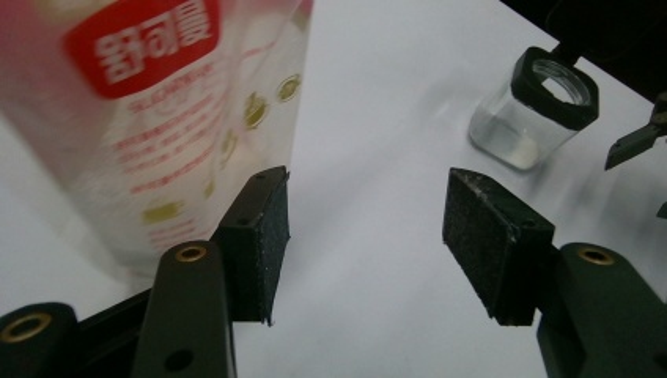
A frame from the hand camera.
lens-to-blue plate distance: no blue plate in this image
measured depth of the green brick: can't see any green brick
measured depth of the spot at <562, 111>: 27.5 centimeters
